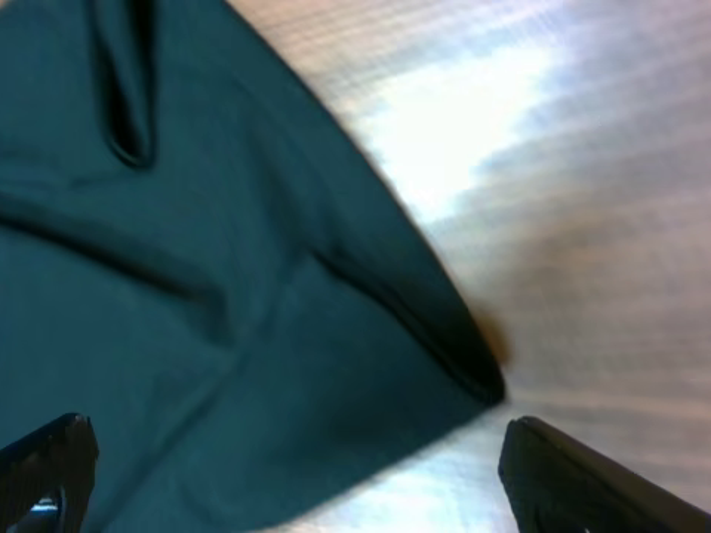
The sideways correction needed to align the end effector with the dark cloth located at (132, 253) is 7.7 cm left.
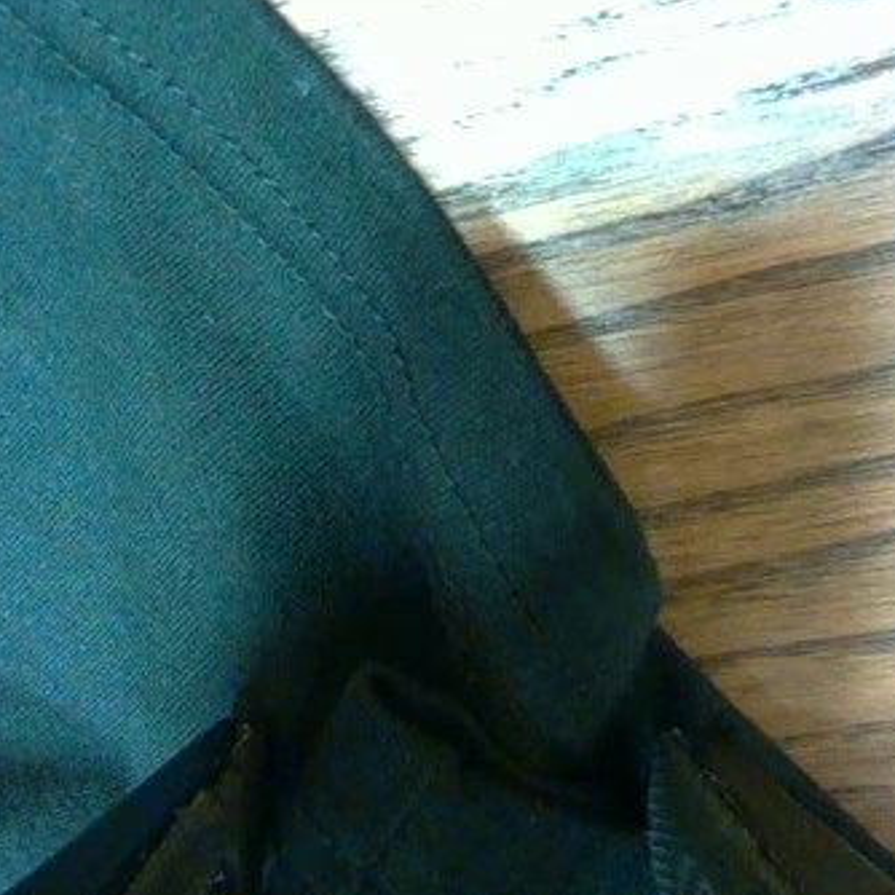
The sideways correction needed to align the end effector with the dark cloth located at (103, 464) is 3.9 cm left.
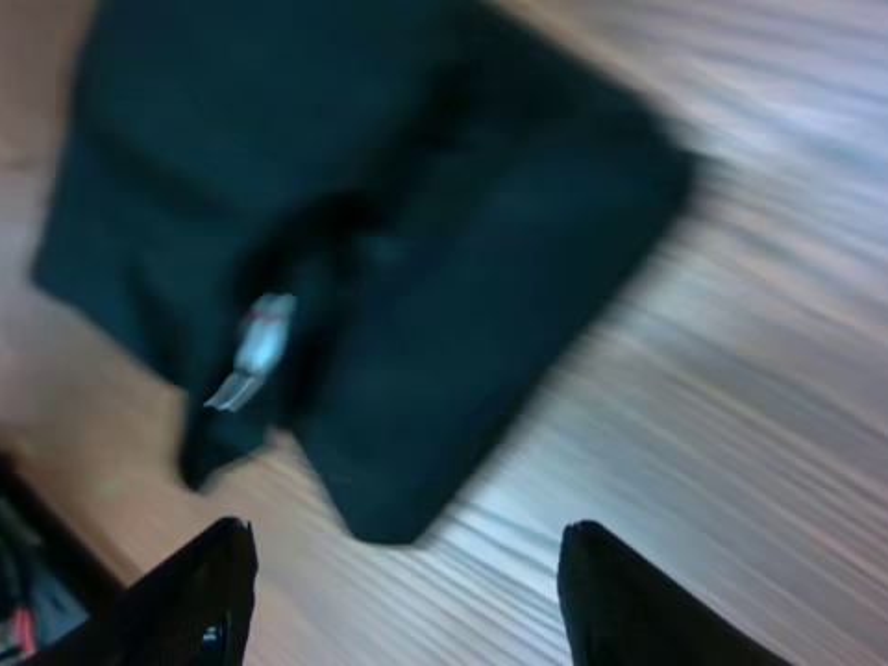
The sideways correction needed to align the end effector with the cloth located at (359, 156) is 1.6 cm left.
